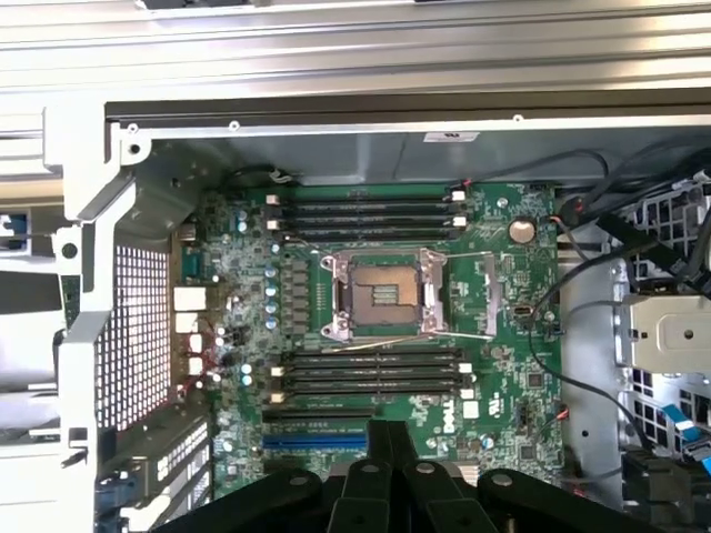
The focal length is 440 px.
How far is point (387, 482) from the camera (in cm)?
10.0
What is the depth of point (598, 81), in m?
0.372
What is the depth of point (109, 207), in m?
0.226
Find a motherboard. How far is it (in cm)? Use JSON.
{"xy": [359, 304], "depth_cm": 35.8}
